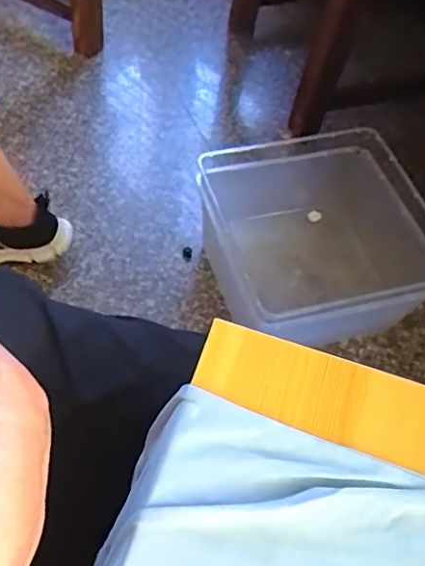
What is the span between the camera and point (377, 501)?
8.25 inches

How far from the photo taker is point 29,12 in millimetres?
1368

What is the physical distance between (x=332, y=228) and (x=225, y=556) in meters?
0.864

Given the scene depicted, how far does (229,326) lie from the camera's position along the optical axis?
253 millimetres

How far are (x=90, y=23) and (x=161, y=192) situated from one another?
0.482 meters

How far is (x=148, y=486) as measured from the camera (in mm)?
207

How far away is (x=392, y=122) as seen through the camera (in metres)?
1.348

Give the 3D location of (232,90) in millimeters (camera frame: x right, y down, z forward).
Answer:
(32, -406, 1259)

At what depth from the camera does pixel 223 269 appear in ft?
3.155

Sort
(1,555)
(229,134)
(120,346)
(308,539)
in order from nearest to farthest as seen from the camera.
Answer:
(1,555) < (308,539) < (120,346) < (229,134)

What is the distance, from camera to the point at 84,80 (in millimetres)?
1259

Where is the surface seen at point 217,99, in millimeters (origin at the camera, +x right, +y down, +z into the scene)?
(-1, -385, 1244)

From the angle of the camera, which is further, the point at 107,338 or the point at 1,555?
the point at 107,338

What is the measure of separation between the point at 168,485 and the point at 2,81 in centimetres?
122.0

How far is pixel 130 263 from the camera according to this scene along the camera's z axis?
3.088ft

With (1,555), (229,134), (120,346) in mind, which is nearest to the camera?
(1,555)

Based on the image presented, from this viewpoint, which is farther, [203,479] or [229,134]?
[229,134]

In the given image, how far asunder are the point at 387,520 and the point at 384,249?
2.675 ft

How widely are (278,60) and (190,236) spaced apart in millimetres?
619

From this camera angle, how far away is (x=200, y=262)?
97.8cm

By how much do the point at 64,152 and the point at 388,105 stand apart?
0.733 m

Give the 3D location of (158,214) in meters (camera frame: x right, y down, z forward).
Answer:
(-0.109, -0.120, 1.041)

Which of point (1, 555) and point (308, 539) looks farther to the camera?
point (308, 539)
